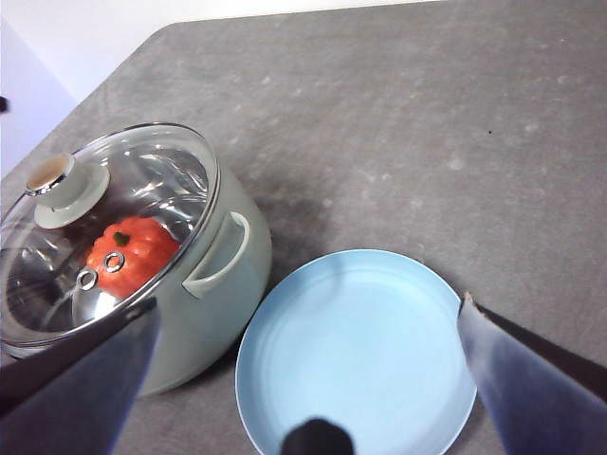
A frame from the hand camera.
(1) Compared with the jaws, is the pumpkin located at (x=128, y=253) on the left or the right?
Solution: left
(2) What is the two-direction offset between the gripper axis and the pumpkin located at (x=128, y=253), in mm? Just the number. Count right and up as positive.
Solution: (-163, -90)
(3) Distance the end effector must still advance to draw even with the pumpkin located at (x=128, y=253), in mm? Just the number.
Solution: 235
